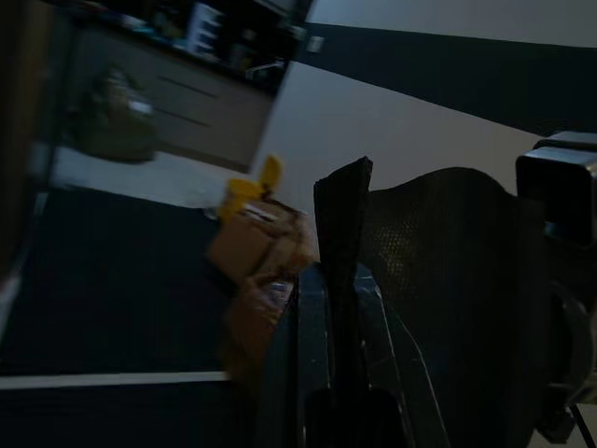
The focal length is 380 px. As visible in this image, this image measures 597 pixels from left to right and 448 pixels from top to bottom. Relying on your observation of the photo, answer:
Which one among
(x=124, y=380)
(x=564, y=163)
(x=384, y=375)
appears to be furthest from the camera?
(x=124, y=380)

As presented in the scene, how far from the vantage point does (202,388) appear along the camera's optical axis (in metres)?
0.920

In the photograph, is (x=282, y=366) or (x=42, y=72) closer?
(x=282, y=366)

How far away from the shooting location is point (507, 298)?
11.3 centimetres

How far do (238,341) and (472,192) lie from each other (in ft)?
3.094

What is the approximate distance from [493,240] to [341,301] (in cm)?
6.6

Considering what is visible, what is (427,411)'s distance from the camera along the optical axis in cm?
6.1

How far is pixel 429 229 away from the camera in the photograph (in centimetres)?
12.4

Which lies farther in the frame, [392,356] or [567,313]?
[567,313]

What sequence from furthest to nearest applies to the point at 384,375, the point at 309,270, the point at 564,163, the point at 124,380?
the point at 124,380
the point at 564,163
the point at 309,270
the point at 384,375

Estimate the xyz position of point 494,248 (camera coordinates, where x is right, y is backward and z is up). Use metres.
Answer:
(0.061, -0.119, -0.009)

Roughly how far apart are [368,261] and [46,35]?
1.063 meters

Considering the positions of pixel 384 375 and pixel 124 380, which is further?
pixel 124 380

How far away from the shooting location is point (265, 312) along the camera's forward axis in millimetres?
916

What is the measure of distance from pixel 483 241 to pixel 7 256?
3.853 ft

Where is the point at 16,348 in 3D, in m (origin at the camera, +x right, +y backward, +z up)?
(-0.638, -0.834, -0.283)

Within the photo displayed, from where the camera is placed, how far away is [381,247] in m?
0.124

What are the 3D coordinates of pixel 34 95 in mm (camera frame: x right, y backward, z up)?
(-633, -887, 299)

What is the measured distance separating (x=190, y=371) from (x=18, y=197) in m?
0.614

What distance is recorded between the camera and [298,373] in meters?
0.067

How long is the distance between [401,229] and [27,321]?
1061mm

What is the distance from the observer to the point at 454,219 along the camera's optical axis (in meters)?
0.124

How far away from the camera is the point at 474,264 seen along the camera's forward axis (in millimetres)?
121
